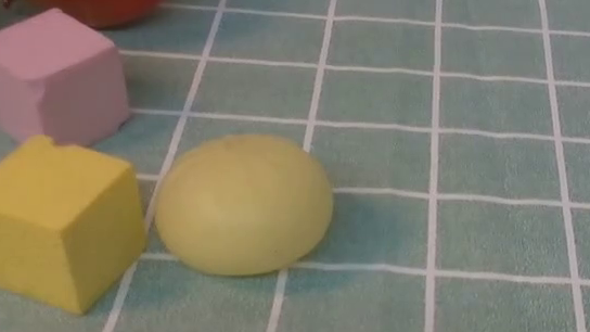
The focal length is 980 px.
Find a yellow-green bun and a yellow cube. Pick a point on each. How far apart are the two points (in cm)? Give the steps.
Yellow-green bun: pixel (242, 207), depth ≈ 29.8 cm
Yellow cube: pixel (54, 211), depth ≈ 28.4 cm
Gap across the image ≈ 5.1 cm
Depth gap = 29.8 − 28.4 = 1.4 cm
Distance = √(gap across the image² + depth gap²) = √(5.1² + 1.4²) = 5.3 cm
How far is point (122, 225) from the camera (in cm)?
30.7
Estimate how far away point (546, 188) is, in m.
0.366
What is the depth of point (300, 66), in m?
0.418
